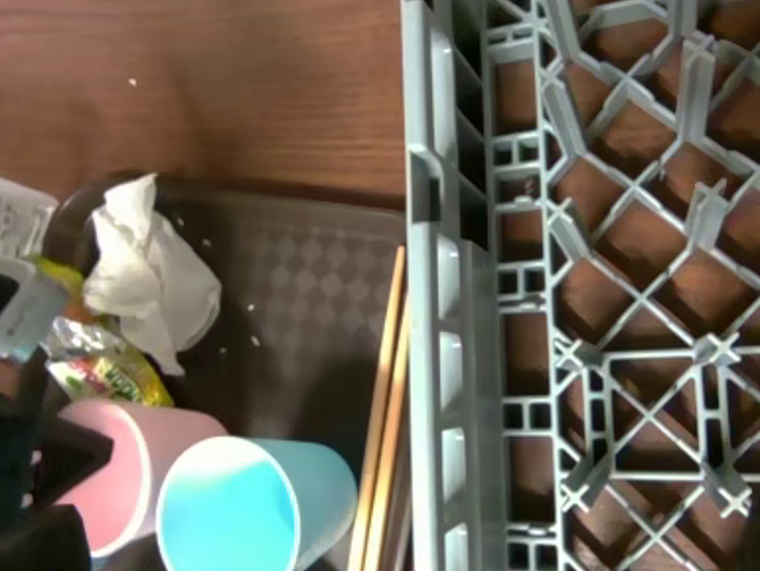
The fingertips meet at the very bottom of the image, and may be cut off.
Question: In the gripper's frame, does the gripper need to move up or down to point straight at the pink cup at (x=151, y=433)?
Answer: down

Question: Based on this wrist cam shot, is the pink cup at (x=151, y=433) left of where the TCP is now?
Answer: yes

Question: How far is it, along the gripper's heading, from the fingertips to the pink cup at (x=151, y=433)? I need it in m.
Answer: 0.189 m

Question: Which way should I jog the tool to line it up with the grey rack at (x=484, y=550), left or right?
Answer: right

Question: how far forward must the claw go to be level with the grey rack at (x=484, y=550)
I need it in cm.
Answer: 14.7 cm

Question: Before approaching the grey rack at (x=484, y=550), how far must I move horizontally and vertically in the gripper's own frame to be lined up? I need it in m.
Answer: right 0.031 m, then down 0.141 m

